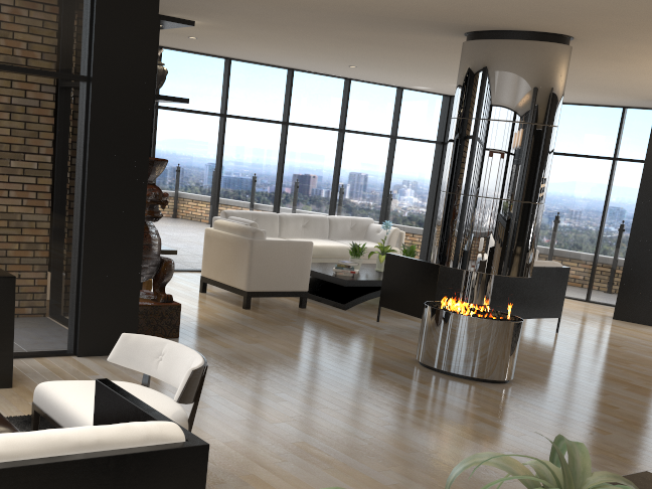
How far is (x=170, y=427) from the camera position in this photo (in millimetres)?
2808

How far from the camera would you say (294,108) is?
40.9 ft

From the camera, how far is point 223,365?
6.89 meters

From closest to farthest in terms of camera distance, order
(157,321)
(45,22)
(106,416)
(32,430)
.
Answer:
(106,416), (32,430), (45,22), (157,321)

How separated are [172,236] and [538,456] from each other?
23.1 ft

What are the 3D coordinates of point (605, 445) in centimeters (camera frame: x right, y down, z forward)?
(187, 134, 596)

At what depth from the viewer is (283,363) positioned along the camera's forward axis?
719cm

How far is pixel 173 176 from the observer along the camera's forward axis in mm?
11468

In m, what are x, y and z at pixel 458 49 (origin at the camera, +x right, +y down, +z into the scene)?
(1.20, -1.76, 8.62)

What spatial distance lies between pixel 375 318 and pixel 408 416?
3.74 m

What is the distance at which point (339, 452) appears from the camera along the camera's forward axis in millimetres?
5142

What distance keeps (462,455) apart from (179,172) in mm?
7069

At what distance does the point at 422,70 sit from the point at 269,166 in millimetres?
2568

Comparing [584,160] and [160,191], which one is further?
[584,160]

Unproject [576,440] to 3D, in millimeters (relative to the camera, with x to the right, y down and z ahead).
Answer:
(1690, 1319, 5991)

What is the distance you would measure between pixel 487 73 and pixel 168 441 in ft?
17.0

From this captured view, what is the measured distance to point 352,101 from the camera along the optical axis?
13054mm

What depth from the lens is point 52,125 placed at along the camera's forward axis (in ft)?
21.0

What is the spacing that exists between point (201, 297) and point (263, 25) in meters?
3.08

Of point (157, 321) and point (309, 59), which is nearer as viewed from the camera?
point (157, 321)

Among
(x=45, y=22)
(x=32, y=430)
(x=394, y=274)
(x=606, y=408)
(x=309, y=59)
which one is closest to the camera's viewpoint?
(x=32, y=430)

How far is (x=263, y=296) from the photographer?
955 centimetres

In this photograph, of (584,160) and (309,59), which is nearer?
(309,59)
